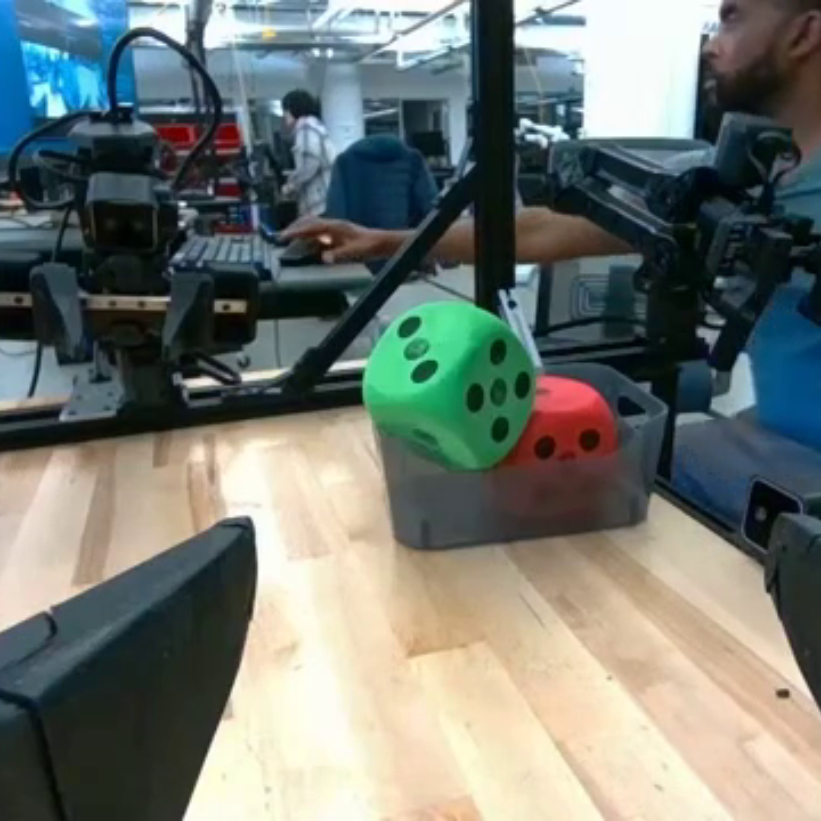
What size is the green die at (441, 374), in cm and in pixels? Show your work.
Physical size ~ 10.5 cm
Opposite edges: (379, 339), (526, 422)
Size in the image = sqrt((526 - 379)**2 + (422 - 339)**2) = 169 px
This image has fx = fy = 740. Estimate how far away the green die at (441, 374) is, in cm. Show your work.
Distance from the camera = focal length * physical size / size in the image = 740 * 10.5 / 169 = 46.0 cm
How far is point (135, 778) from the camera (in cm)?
7.4
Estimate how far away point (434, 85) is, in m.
3.90
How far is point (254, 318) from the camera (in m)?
0.56
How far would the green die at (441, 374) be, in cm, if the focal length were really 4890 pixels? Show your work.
Distance from the camera = focal length * physical size / size in the image = 4890 * 10.5 / 169 = 303.8 cm
